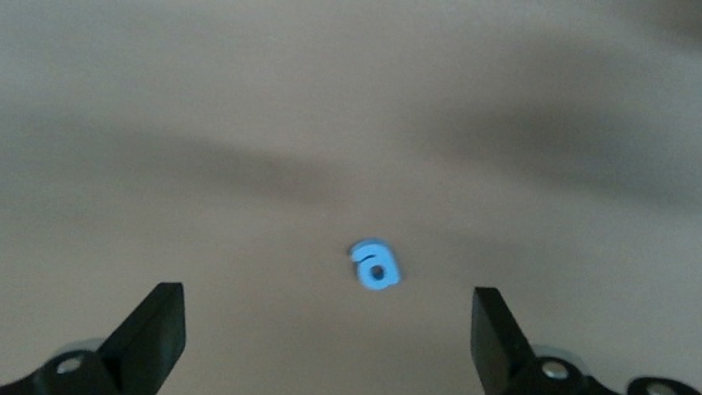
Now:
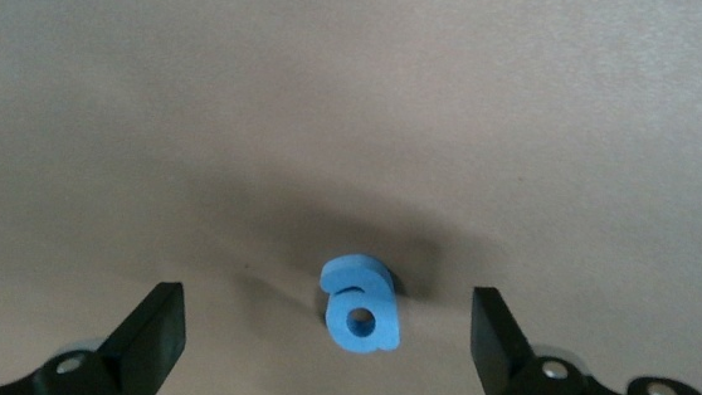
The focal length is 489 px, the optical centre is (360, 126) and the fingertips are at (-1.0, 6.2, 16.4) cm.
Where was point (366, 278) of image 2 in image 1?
[377, 250]
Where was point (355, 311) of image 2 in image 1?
[373, 268]
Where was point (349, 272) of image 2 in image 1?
[366, 249]
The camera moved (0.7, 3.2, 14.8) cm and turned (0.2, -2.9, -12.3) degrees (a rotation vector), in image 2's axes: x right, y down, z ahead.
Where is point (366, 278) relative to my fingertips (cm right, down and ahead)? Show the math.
Match in image 1: (377, 250)
Lens distortion: small
Corrected for the turn = (377, 250) rotated by (-0.2, 2.9, 12.3) degrees = (375, 255)
Parallax in y = 255 - 278 = -23 px
Pixels from centre = 255 - 126 = 129 px
Depth = (focal length * move down - pixels from centre * move ahead) / parallax = (489 * 3.2 - 129 * 14.8) / (-23) = (1564.8 - 1909.2) / (-23) = -344.4 / (-23) = 15.0 cm
Right of the camera = (x - centre x) * depth / focal length = (366 - 360) * 15.0 / 489 = 0.2 cm
Down from the camera = (y - centre y) * depth / focal length = (278 - 126) * 15.0 / 489 = 4.7 cm
From the fingertips = (right, down, depth) - fingertips = (0.2, 4.7, 15.0) - (-1.0, 6.2, 16.4) = (1.2, -1.5, -1.4) cm
Between the fingers? maybe
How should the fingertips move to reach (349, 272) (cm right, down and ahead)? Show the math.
Match in image 1: (366, 249)
Lens distortion: small
Corrected for the turn = (366, 249) rotated by (-0.2, 2.9, 12.3) degrees = (364, 252)
Parallax in y = 252 - 272 = -20 px
Pixels from centre = 252 - 126 = 126 px
Depth = (focal length * move down - pixels from centre * move ahead) / parallax = (489 * 3.2 - 126 * 14.8) / (-20) = (1564.8 - 1864.8) / (-20) = -300 / (-20) = 15.0 cm
Right of the camera = (x - centre x) * depth / focal length = (349 - 360) * 15.0 / 489 = -0.3 cm
Down from the camera = (y - centre y) * depth / focal length = (272 - 126) * 15.0 / 489 = 4.5 cm
From the fingertips = (right, down, depth) - fingertips = (-0.3, 4.5, 15.0) - (-1.0, 6.2, 16.4) = (0.7, -1.7, -1.4) cm
Between the fingers? no
